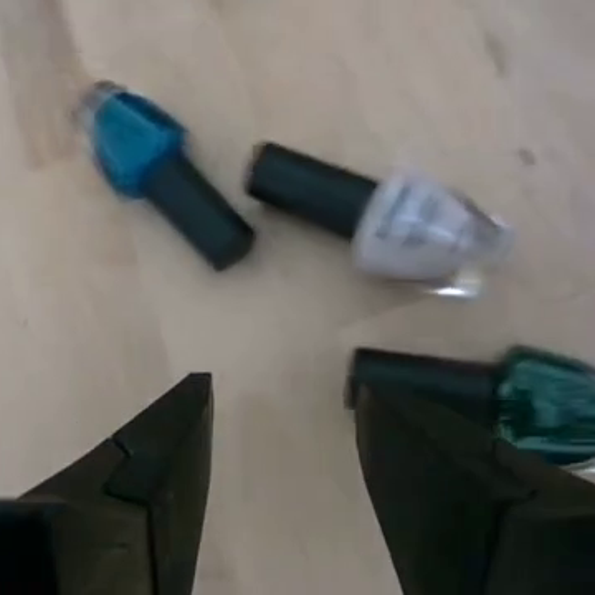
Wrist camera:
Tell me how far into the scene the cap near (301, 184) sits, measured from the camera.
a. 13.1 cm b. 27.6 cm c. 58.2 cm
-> a
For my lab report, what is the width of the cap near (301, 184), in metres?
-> 0.014 m.
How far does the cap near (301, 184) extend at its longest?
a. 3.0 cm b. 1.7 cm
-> a
